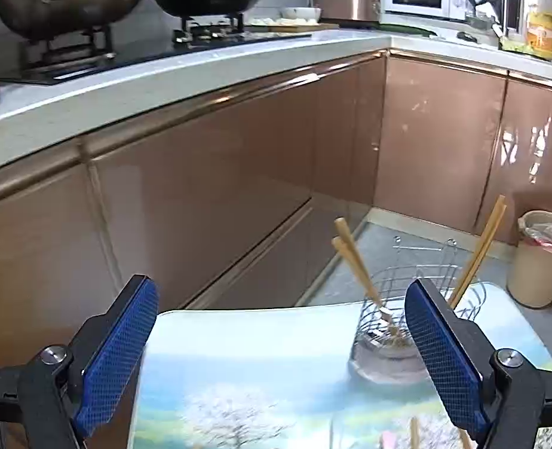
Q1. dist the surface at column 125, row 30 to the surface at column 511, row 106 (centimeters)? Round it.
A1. 128 cm

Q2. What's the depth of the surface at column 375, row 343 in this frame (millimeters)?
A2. 410 mm

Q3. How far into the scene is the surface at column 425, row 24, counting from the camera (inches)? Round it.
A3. 58 in

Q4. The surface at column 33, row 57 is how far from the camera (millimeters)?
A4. 513 mm

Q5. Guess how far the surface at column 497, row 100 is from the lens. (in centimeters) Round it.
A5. 106 cm

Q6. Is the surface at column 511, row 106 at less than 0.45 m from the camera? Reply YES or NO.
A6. NO

